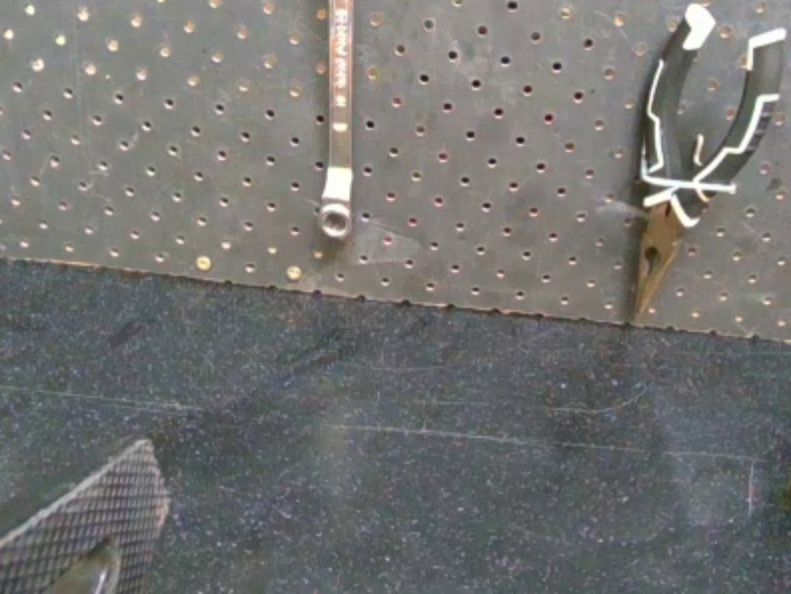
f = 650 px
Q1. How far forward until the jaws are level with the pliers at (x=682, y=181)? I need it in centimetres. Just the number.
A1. 22.8

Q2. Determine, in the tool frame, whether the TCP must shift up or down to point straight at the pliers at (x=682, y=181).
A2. down

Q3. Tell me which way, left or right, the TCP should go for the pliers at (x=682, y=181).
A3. right

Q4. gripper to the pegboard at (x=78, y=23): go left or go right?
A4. left

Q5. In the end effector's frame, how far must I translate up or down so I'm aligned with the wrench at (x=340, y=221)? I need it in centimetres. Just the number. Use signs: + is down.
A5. +7.6

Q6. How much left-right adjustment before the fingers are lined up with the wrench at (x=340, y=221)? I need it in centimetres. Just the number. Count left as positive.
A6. +8.0

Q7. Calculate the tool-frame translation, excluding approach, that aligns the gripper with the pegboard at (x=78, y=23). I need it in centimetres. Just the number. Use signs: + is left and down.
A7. (+20.4, -2.6)

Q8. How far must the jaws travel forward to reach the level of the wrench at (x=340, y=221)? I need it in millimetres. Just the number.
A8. 243

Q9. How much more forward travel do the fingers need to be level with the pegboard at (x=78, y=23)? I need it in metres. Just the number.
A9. 0.248

